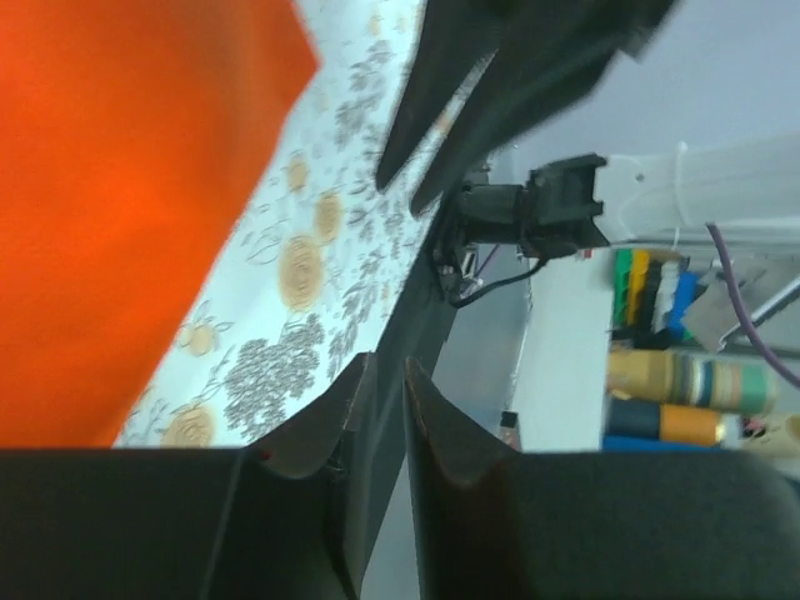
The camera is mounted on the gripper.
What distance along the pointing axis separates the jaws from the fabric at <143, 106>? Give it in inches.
Looks like 2.1 in.
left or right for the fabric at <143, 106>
Going by the photo, left.
